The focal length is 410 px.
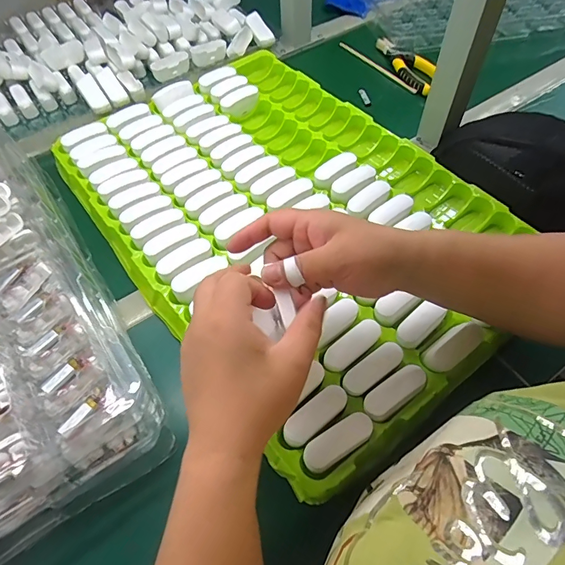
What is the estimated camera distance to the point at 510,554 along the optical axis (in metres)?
0.218

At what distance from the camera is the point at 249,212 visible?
486mm

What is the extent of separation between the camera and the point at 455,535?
0.775 feet

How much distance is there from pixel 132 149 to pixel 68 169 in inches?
3.40

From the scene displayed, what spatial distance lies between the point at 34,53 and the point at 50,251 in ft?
1.408

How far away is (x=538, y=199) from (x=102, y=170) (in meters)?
0.538

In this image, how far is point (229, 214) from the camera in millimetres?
495

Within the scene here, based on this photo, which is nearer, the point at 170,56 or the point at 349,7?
the point at 170,56

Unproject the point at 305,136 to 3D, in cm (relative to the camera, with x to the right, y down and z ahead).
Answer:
(3.2, -20.8, 58.8)

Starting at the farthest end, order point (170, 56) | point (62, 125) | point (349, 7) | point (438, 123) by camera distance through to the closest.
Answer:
1. point (349, 7)
2. point (170, 56)
3. point (62, 125)
4. point (438, 123)

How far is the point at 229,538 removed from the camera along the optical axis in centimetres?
24.4

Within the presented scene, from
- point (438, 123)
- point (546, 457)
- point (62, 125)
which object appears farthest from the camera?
point (62, 125)

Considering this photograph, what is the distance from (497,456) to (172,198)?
43.5 cm

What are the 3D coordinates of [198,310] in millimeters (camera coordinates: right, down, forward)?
(-59, 20, 289)

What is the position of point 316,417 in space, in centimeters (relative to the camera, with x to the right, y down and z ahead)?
(3.1, 12.1, 36.9)

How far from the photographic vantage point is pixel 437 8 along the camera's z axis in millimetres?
758

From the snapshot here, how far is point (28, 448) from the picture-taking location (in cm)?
31.9

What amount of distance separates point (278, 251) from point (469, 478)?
0.211m

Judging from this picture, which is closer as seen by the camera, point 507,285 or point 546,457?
point 546,457

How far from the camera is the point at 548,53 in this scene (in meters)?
0.773

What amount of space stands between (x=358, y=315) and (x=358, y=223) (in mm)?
137

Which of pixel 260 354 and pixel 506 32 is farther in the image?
pixel 506 32

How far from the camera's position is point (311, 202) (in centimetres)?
50.7
